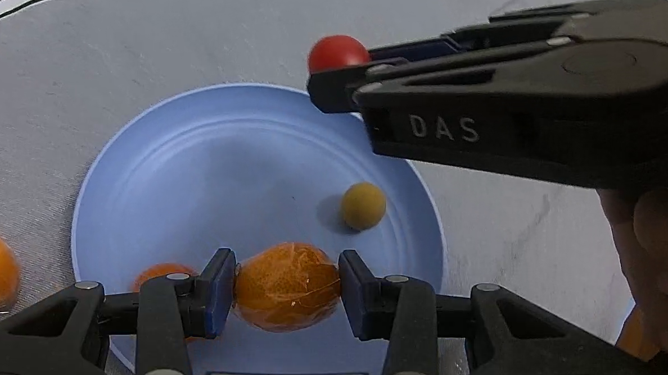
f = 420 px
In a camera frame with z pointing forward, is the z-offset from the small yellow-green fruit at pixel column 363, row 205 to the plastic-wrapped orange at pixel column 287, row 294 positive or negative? negative
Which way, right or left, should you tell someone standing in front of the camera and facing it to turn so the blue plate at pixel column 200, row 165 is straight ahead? right
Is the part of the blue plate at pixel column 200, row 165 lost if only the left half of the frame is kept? no
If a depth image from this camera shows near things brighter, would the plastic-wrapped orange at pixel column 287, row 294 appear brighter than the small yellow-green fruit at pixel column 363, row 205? yes
